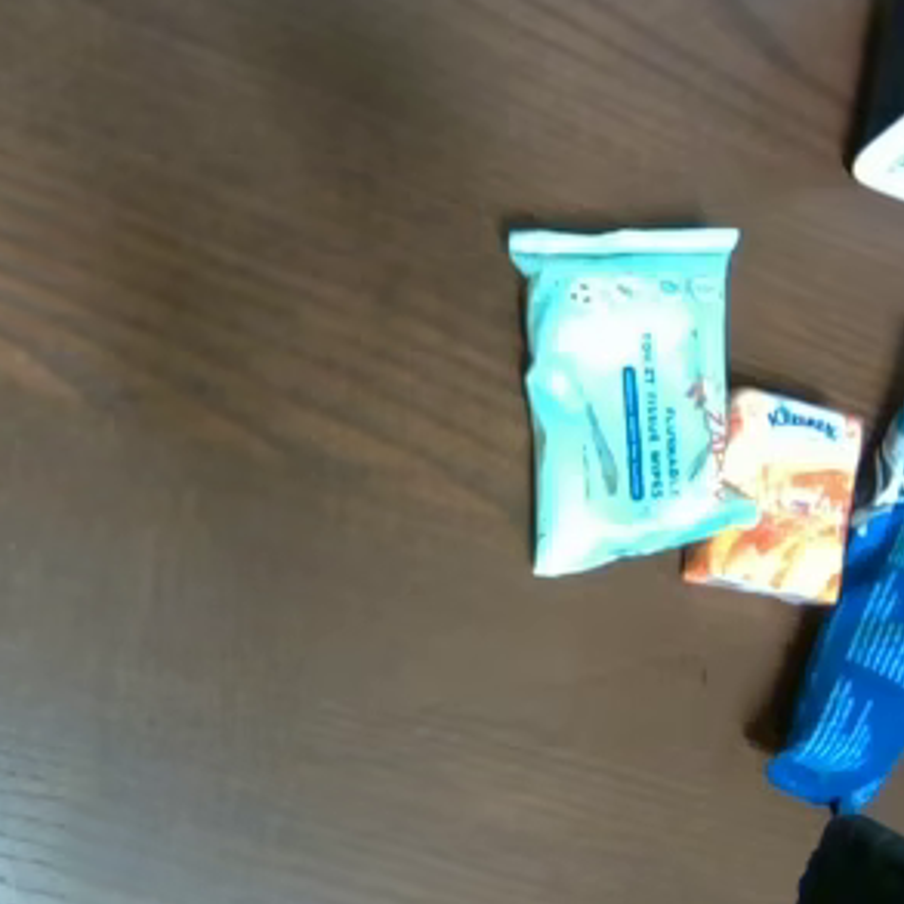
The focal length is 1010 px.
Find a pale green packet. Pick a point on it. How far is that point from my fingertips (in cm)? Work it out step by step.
Where the fingertips would meet: pixel (310, 869), depth ~ 9.5 cm
Pale green packet: pixel (624, 310), depth ~ 36.8 cm
Forward = object depth - fingertip depth = 36.8 - 9.5 = 27.3 cm
Right of the fingertips ~ 11.3 cm
Down from the fingertips ~ -10.9 cm
Distance = sqrt(forward**2 + right**2 + down**2) = sqrt(27.3**2 + 11.3**2 + (-10.9)**2) = 31.5 cm
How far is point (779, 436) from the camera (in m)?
0.373
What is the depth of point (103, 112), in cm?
35.8
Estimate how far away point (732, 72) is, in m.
0.418
